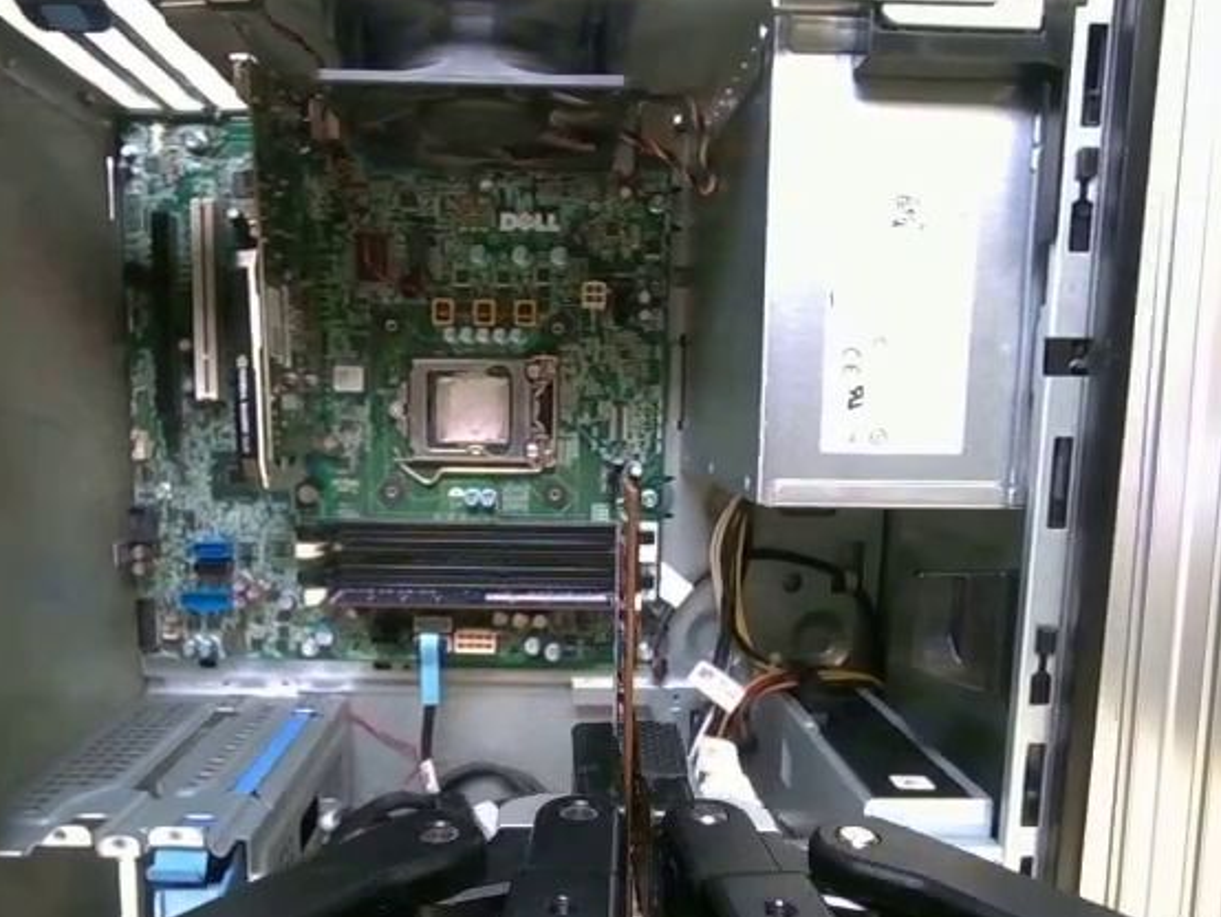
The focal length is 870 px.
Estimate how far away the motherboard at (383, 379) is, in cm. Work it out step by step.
Physical size ≈ 24.4 cm
Edges: (128, 376), (666, 383)
Apparent size = √((666 - 128)² + (383 - 376)²) = 538 px
Depth = focal length · physical size / apparent size = 870 · 24.4 / 538 = 39.5 cm
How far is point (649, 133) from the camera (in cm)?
34.4
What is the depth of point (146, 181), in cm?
38.1
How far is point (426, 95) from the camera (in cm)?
26.3
